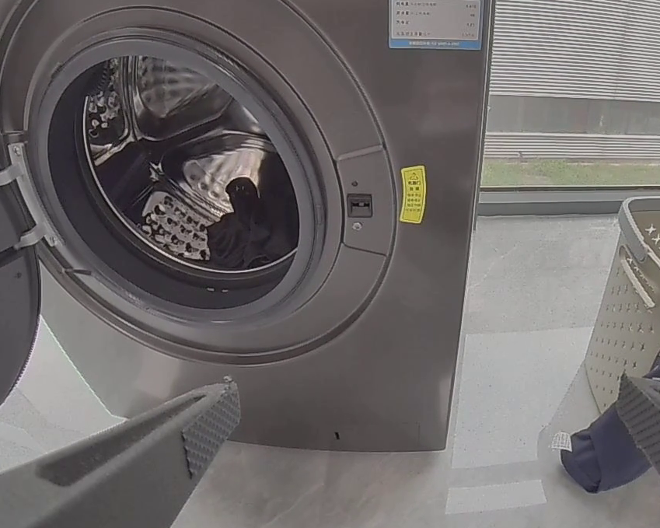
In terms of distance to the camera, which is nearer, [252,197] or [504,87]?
[252,197]

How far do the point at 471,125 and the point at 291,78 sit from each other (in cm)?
14.5

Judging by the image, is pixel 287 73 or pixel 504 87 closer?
pixel 287 73

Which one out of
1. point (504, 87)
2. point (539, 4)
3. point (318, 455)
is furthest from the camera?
point (504, 87)

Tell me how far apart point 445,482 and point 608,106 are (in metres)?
1.067

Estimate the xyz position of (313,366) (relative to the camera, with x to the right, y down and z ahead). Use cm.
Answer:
(-2.2, 12.4, 50.0)

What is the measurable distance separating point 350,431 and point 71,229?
453 mm

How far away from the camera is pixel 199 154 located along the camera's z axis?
66.7cm

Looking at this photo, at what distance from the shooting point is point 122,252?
0.502m

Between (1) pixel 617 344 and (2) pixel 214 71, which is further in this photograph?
(1) pixel 617 344

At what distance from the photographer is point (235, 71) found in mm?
294

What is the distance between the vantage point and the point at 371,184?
0.337m

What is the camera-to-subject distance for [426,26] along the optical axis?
0.242 m

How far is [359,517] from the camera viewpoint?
0.570m

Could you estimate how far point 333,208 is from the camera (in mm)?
360

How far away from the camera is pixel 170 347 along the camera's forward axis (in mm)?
534

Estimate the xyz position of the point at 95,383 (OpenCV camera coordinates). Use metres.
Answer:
(-0.398, 0.210, 0.658)

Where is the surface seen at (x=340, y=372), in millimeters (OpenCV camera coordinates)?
(11, 132, 499)

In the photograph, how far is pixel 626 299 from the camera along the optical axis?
1.596 feet

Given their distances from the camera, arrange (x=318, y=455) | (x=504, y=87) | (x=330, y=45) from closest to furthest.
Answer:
1. (x=330, y=45)
2. (x=318, y=455)
3. (x=504, y=87)

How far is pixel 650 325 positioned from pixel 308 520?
0.557m

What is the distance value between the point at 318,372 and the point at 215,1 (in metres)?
0.412

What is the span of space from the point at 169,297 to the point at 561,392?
0.661 metres
